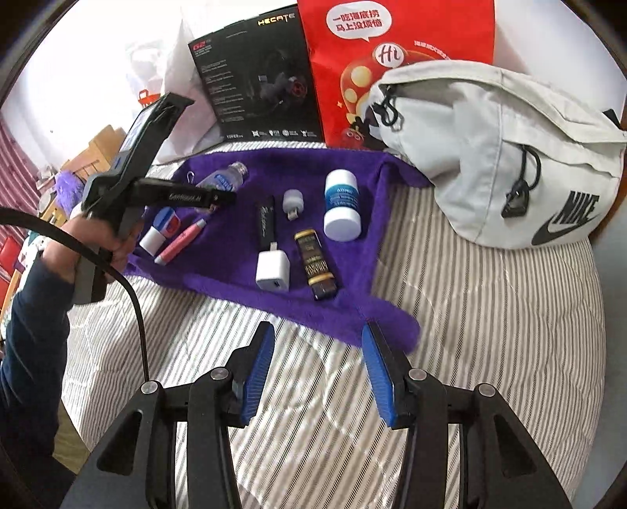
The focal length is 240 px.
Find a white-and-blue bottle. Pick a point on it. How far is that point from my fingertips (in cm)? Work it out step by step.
Where the fingertips would meet: at (320, 332), depth ≈ 12.9 cm
White-and-blue bottle: at (342, 206), depth ≈ 22.2 cm
Forward = object depth - fingertip depth = 22.2 - 12.9 = 9.3 cm
Right of the fingertips ≈ 2.1 cm
Down from the fingertips ≈ -9.3 cm
Distance = √(forward² + right² + down²) = √(9.3² + 2.1² + (-9.3)²) = 13.3 cm
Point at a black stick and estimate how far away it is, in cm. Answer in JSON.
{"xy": [267, 225], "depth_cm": 25.6}
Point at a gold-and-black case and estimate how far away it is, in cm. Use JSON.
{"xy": [316, 262], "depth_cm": 22.3}
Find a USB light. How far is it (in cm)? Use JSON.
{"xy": [292, 202], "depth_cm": 25.6}
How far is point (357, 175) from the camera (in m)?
0.278
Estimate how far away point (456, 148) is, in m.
0.168
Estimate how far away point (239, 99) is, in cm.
32.0
